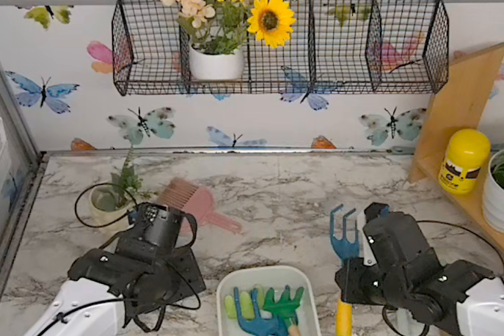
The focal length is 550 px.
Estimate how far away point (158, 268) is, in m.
0.682
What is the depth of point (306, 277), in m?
0.957
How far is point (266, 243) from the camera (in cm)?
108.3
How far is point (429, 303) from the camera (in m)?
0.626
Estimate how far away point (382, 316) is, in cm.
77.3
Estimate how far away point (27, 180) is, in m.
1.256
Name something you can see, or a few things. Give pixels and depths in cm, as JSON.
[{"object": "yellow jar", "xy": [468, 149], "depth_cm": 99.5}]
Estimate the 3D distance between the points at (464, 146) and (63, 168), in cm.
83.7
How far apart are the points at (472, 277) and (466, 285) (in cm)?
2.0
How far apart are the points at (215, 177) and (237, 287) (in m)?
0.310
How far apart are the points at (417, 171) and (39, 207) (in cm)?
78.8
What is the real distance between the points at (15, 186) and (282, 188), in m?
0.592
